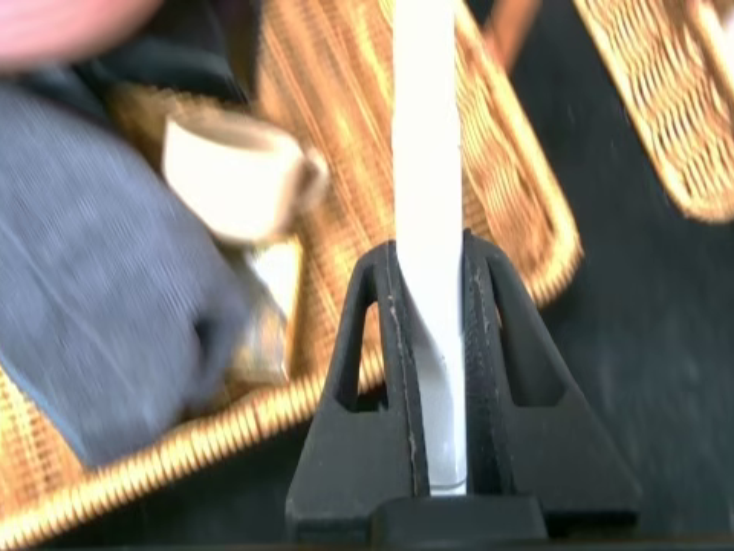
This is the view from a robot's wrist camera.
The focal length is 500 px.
**How far do you reckon the slim white pen-like stick located at (424, 182) is from the small white cup located at (237, 173)?
1: 8.2 inches
2: 2.6 inches
3: 14.4 inches
4: 4.6 inches**
4: 4.6 inches

**Which is nearer to the camera, would you say: the slim white pen-like stick located at (424, 182) or the small white cup located at (237, 173)?
1: the small white cup
2: the slim white pen-like stick**
2: the slim white pen-like stick

**Does the spot at (292, 42) lie farther from the camera than the spot at (294, 169)?
1: No
2: Yes**
2: Yes

**Looking at this photo, is the spot at (51, 46) or the spot at (216, 146) farther from where the picture was taken?
1: the spot at (216, 146)
2: the spot at (51, 46)**
1: the spot at (216, 146)

**i need the depth for the spot at (263, 193)
1: 12.3 inches
2: 8.2 inches
3: 18.5 inches
4: 5.4 inches**
2: 8.2 inches

**Depth of the spot at (661, 461) from the viewer?
1: 9.3 inches
2: 20.1 inches**
1: 9.3 inches

